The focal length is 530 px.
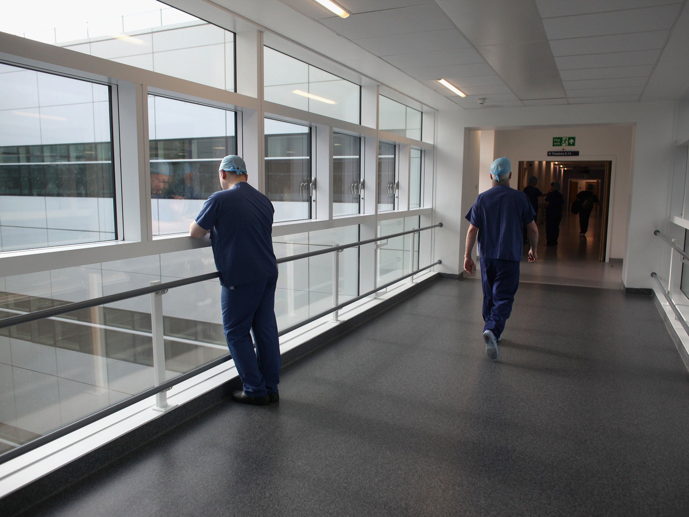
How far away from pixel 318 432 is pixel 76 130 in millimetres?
2205

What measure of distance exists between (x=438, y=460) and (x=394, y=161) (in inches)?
209

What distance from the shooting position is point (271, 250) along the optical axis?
3.42m

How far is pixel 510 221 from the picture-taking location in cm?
449

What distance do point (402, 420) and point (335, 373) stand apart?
912 millimetres

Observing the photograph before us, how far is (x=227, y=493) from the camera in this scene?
2453 millimetres

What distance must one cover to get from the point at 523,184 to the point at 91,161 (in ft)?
39.1

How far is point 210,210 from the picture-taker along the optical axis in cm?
314

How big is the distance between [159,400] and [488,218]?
2999mm

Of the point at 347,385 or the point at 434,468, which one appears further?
the point at 347,385

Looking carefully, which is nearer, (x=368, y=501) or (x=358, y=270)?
(x=368, y=501)

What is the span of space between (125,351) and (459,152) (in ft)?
20.0

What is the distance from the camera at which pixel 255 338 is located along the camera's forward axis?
3453 millimetres

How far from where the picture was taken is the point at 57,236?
294 cm

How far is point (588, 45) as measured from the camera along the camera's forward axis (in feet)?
14.0

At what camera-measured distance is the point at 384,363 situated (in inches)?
168

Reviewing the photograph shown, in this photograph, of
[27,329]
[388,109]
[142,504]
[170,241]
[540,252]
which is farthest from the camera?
[540,252]

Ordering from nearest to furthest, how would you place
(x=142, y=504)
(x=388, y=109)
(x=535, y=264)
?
(x=142, y=504), (x=388, y=109), (x=535, y=264)

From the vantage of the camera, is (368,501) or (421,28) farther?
(421,28)

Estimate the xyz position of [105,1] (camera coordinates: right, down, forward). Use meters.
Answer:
(-1.42, -1.52, 3.15)

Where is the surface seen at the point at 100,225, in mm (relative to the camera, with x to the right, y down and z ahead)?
(-1466, -200, 3188)

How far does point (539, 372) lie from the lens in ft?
13.6

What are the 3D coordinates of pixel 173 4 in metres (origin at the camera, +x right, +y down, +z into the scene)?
(-1.11, -1.64, 3.42)
